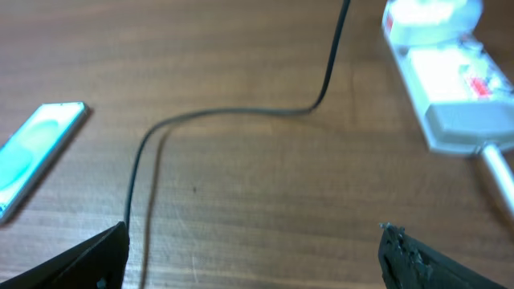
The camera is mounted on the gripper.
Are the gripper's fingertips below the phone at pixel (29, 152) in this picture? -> Yes.
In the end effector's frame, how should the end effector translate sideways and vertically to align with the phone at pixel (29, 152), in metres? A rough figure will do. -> It's 0.23 m to the left and 0.04 m down in the gripper's frame.
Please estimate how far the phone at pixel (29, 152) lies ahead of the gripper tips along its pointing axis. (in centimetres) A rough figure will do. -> Roughly 16 cm.
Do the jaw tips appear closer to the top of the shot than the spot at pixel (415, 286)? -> Yes.
